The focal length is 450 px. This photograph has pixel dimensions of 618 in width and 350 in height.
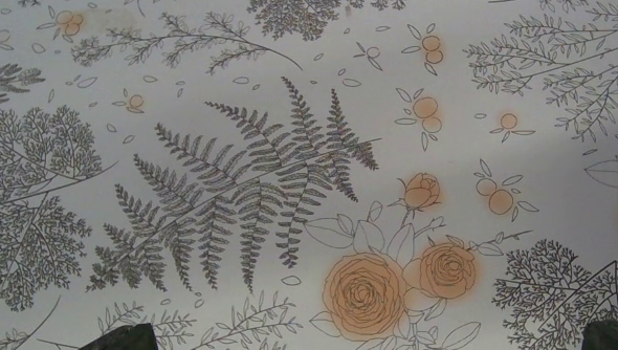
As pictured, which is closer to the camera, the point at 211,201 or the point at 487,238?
the point at 487,238

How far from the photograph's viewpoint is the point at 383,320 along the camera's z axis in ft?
0.686

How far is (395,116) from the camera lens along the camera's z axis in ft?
0.762

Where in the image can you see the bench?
(331, 92)

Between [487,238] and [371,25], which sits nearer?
[487,238]

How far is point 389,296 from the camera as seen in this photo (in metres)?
0.211

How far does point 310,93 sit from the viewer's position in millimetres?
243

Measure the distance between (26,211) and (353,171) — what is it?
17.2 cm

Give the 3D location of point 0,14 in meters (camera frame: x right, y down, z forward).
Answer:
(-0.179, -0.094, 0.286)

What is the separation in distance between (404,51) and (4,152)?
223 mm

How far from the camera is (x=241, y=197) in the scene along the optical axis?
235mm

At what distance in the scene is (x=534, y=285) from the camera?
0.201 m

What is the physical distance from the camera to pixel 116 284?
0.769ft

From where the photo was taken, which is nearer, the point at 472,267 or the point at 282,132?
the point at 472,267

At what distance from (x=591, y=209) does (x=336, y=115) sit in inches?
5.30

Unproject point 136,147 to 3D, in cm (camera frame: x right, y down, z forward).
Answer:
(-9.0, -1.5, 25.1)

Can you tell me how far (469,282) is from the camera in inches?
8.14

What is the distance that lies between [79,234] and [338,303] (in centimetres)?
13.8
